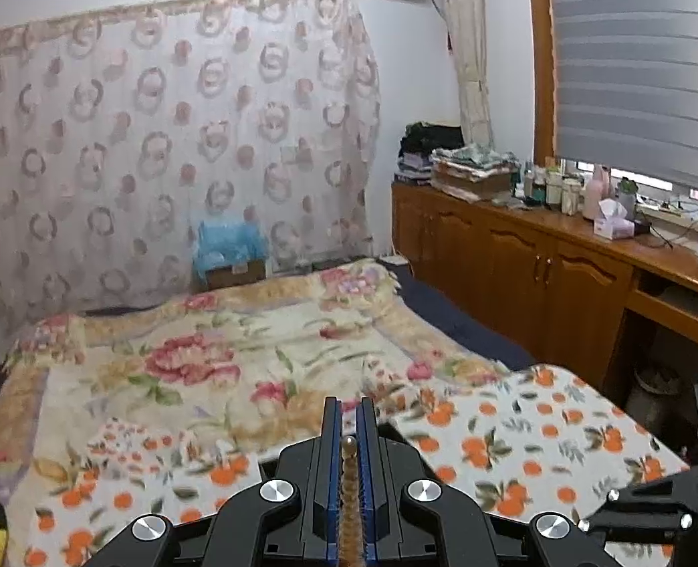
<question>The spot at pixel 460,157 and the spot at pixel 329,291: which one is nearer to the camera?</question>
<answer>the spot at pixel 329,291</answer>
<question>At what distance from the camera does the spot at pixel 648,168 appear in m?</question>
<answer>1.40 m</answer>
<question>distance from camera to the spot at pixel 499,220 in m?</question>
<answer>1.70 m</answer>
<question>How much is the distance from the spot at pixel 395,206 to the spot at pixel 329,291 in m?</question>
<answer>1.12 m</answer>
